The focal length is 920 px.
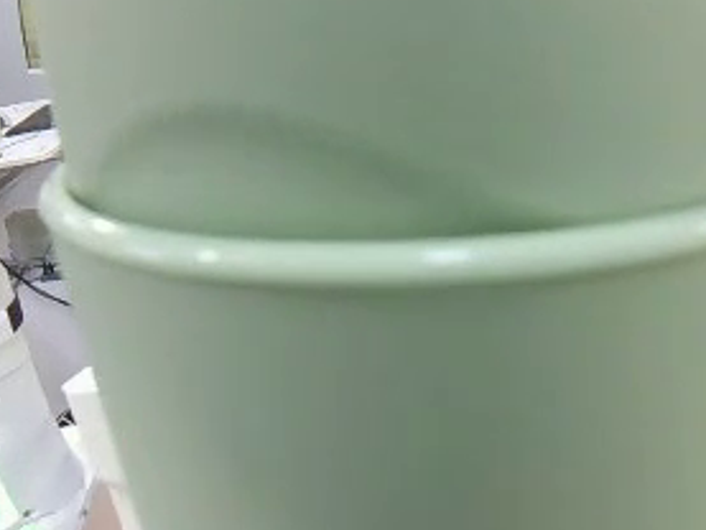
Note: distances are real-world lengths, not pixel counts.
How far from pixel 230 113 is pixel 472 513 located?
0.110ft

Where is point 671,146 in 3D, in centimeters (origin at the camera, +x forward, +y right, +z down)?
(5.8, 2.1, -0.8)

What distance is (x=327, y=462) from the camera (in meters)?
0.065

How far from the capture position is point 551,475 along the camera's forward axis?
2.52 inches

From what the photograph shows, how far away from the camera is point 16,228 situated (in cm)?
263.5

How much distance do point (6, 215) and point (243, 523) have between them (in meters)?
2.779

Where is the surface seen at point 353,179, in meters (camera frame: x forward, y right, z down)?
(0.059, 0.000, -0.005)

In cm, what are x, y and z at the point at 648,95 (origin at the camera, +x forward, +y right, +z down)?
(5.6, 1.9, -1.1)

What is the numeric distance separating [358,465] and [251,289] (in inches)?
0.60

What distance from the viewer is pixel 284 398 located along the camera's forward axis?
64 mm

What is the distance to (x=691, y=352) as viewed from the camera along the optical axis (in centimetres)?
6.2

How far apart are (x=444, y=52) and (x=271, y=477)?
34 mm

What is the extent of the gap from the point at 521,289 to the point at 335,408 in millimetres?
16

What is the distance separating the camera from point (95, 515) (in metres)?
0.606

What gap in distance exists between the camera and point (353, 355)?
60mm

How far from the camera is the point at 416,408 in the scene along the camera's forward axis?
0.061 meters

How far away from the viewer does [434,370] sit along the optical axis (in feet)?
0.196

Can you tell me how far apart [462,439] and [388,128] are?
0.022 metres
